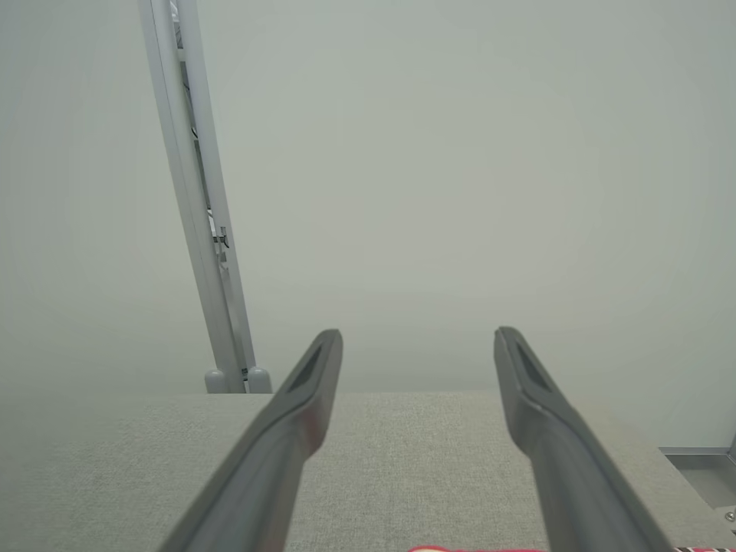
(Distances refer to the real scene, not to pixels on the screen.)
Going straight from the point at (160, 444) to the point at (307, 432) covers 33.6 cm.
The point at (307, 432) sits 8.1 cm from the camera.
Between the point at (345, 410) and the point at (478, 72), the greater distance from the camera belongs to the point at (478, 72).
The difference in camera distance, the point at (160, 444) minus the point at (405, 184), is -25.0 cm.
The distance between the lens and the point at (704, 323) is 57.6 cm.
